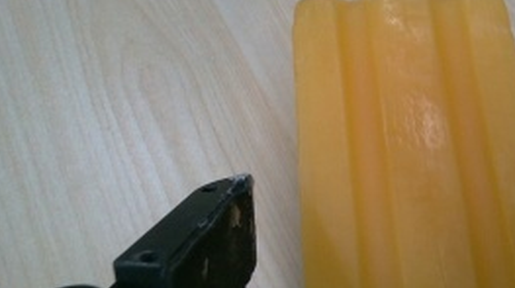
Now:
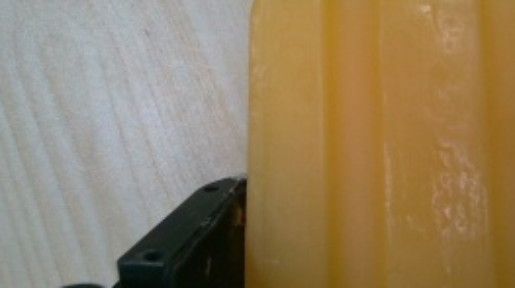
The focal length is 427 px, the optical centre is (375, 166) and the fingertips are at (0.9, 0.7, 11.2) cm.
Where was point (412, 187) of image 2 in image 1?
[399, 119]
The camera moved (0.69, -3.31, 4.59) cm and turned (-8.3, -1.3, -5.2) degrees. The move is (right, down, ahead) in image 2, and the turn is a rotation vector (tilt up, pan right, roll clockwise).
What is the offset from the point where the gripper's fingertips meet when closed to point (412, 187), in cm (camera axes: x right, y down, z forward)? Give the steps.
Match in image 1: (399, 119)
Lens distortion: small
Without the rotation = (399, 119) rotated by (8.3, 1.3, 5.2) degrees = (417, 58)
Parallax in y = 58 - 187 = -129 px
Pixels from centre = 58 - 166 = -108 px
Depth = (focal length × move down - pixels from centre × move ahead) / parallax = (427 × (-3.31) - (-108) × 4.59) / (-129) = (-1413.37 - (-495.72)) / (-129) = -917.65 / (-129) = 7.1 cm
Right of the camera = (x - centre x) × depth / focal length = (412 - 375) × 7.1 / 427 = 0.6 cm
Down from the camera = (y - centre y) × depth / focal length = (187 - 166) × 7.1 / 427 = 0.3 cm
Offset = (right, down, depth) - fingertips = (0.6, 0.3, 7.1) - (0.9, 0.7, 11.2) = (-0.3, -0.4, -4.1) cm
Between the fingers? maybe
